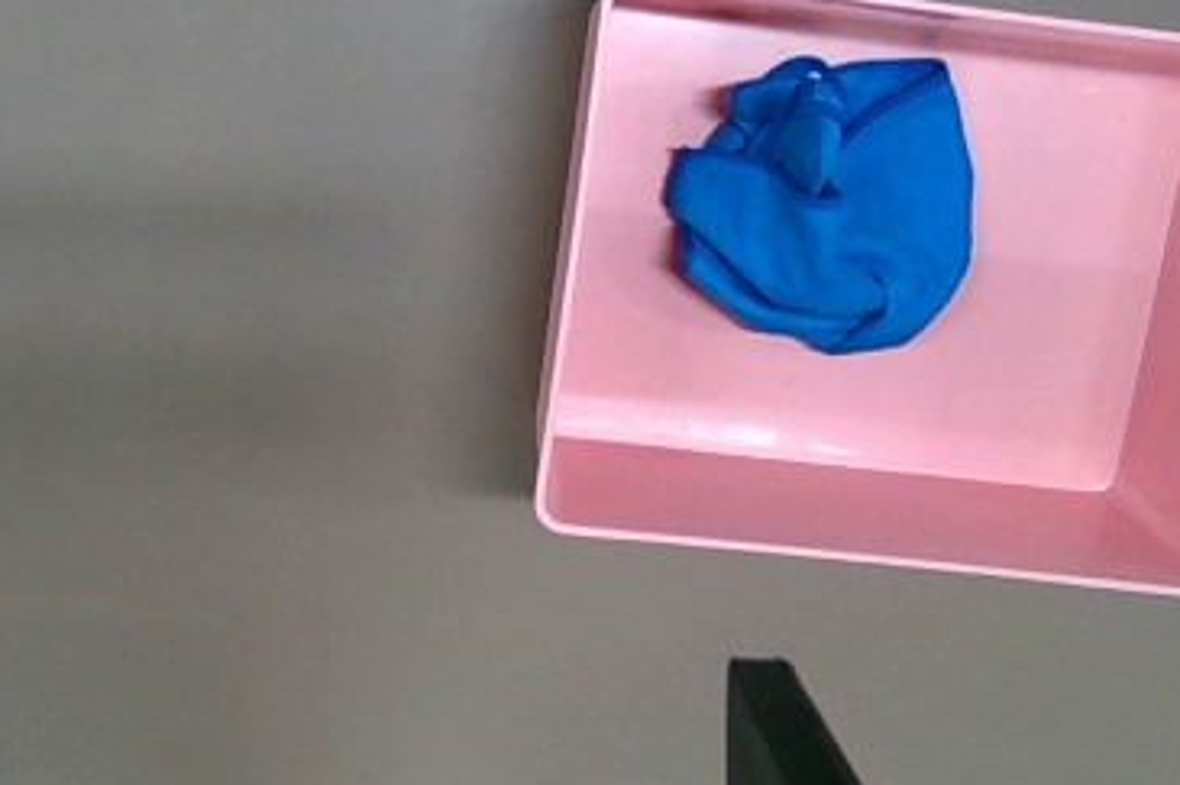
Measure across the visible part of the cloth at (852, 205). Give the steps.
Physical size ≈ 14.6 cm
Endpoints: (667, 205), (971, 205)
Size in the image = 971 - 667 = 304 px
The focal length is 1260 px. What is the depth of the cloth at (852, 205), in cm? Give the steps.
Distance = focal length × physical size / size in the image = 1260 × 14.6 / 304 = 60.5 cm
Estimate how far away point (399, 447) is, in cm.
63.6
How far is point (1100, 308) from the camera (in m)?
0.63
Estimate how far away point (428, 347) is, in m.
0.63
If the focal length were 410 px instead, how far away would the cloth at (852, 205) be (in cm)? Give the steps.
Distance = focal length × physical size / size in the image = 410 × 14.6 / 304 = 19.7 cm
